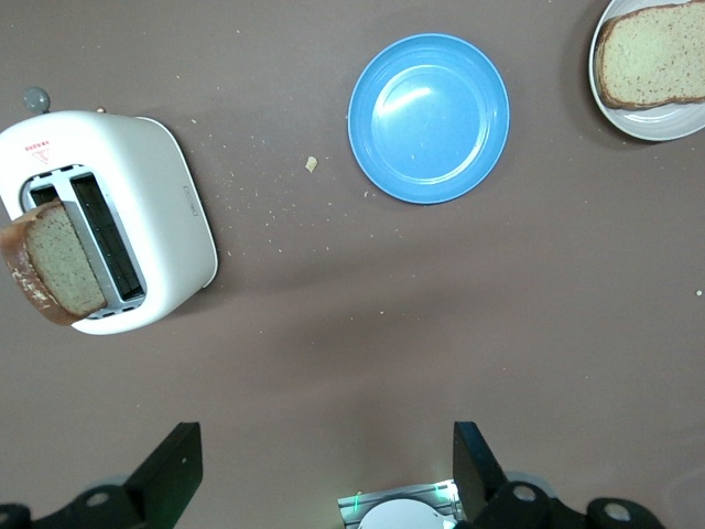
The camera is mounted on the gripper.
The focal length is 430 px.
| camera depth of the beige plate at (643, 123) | 539 millimetres. |
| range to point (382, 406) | 653 millimetres. |
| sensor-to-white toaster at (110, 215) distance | 446 millimetres. |
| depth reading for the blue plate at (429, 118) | 537 millimetres. |
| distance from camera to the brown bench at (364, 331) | 620 millimetres. |
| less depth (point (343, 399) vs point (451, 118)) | Point (451, 118). |
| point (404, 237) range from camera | 585 millimetres. |
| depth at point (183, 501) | 136 millimetres. |
